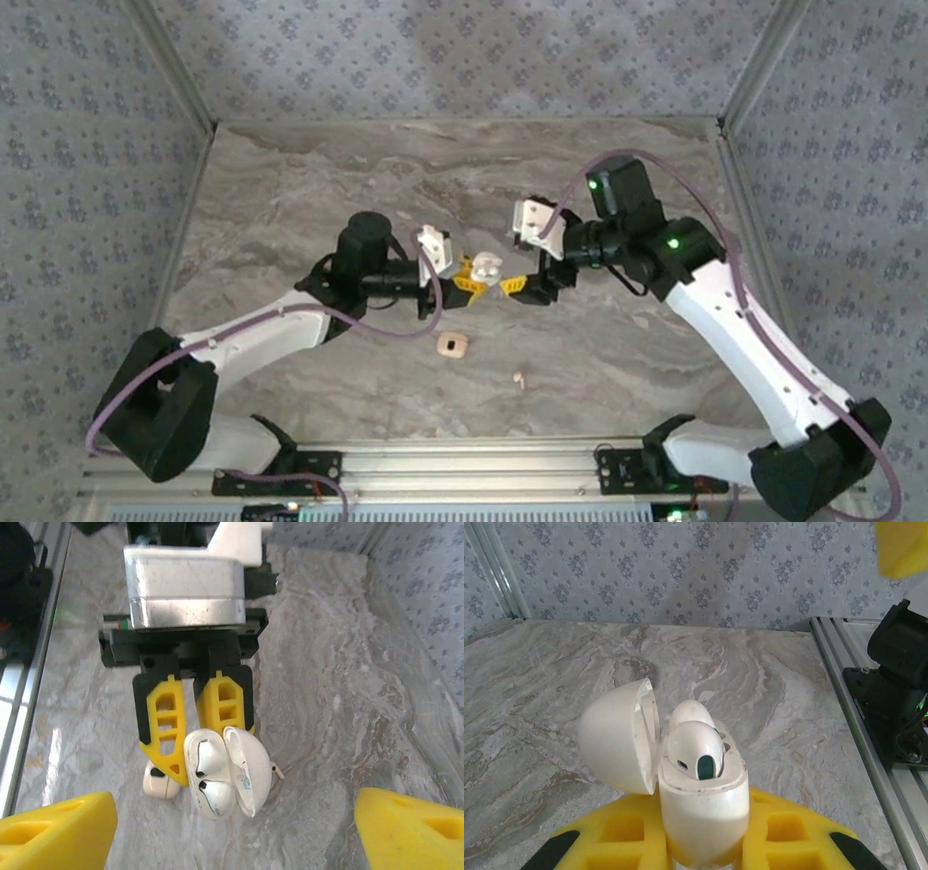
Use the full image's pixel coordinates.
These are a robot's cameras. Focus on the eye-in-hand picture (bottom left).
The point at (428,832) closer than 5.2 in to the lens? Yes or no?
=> Yes
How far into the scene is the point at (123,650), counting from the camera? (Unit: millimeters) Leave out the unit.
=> 152
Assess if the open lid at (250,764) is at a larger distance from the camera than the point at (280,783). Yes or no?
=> No
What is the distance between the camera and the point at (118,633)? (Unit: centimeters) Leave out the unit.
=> 14
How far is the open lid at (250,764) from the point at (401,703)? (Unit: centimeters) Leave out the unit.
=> 47
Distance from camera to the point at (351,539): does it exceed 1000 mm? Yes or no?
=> No
